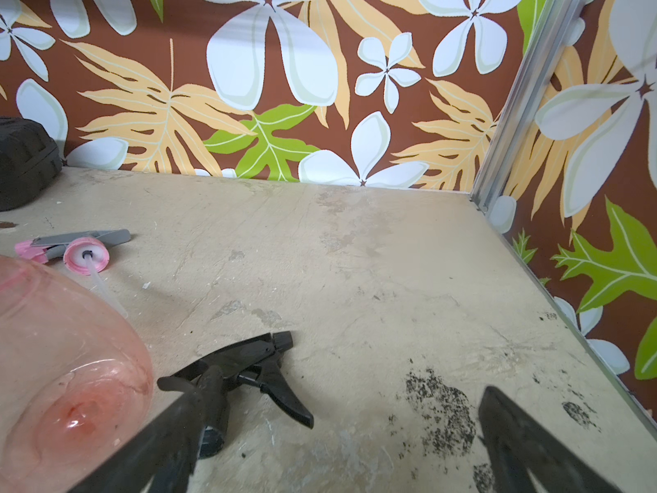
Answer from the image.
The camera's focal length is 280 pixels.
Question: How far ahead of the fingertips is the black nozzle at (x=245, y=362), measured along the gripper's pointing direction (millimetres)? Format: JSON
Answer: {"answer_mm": 80}

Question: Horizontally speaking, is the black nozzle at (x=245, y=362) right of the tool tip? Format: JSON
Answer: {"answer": false}

